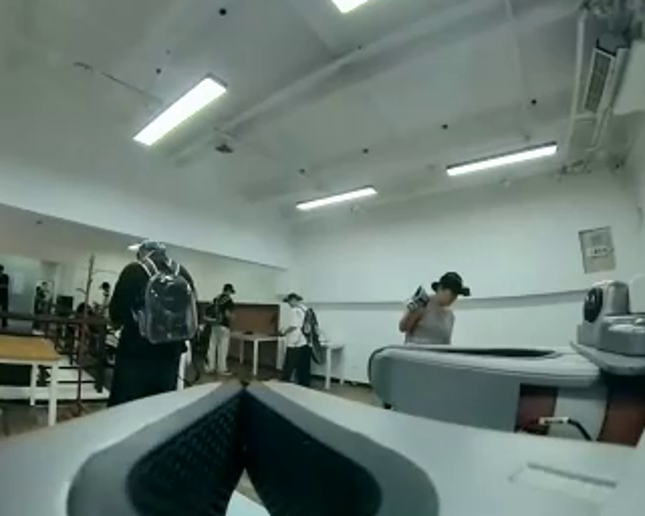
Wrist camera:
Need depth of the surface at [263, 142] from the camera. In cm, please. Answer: Roughly 369 centimetres
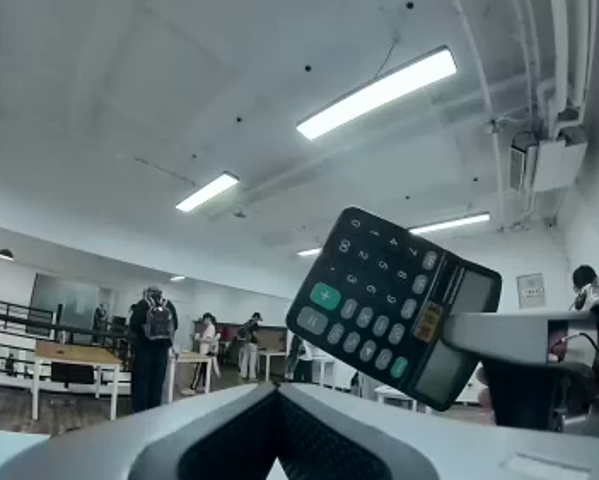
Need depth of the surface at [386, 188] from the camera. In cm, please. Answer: Roughly 377 centimetres
